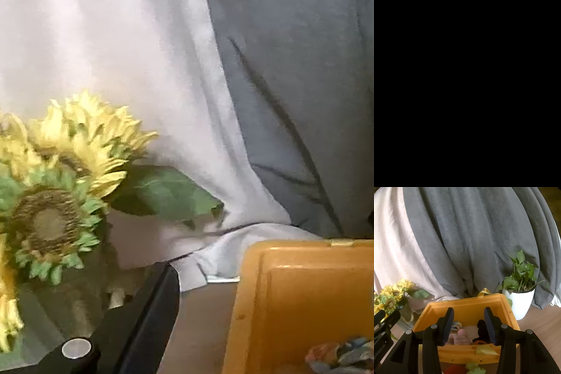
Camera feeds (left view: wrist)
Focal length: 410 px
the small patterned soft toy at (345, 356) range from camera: 310 mm.
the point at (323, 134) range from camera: 395 mm.
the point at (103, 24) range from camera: 364 mm.
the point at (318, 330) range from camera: 336 mm.
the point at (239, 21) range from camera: 398 mm.
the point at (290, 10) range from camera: 334 mm.
